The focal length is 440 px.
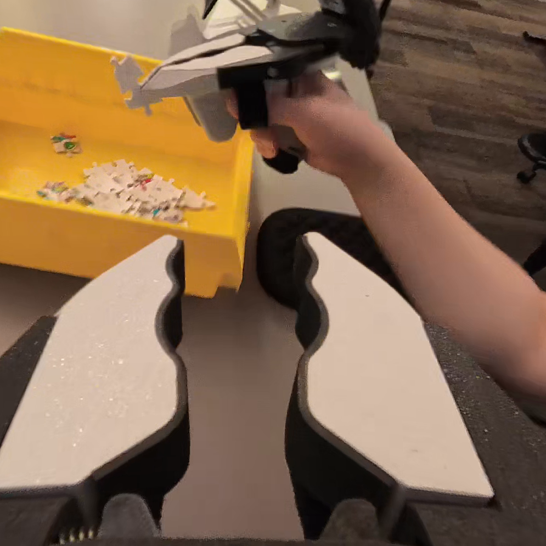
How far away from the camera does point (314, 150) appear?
1.165 feet

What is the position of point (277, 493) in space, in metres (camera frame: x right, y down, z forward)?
(0.002, 0.157, 0.317)

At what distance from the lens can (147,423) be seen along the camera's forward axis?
0.229 feet

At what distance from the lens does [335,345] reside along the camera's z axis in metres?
0.088

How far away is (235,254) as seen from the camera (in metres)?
0.332

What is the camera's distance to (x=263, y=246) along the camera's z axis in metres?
0.433

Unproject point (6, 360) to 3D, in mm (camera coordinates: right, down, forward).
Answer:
(-50, 16, 79)

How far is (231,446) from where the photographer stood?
32.8cm

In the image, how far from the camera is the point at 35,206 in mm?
292

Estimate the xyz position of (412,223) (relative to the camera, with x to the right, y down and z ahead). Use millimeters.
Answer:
(115, -42, 379)

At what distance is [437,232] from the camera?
1.250 feet

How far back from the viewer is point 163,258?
0.111m
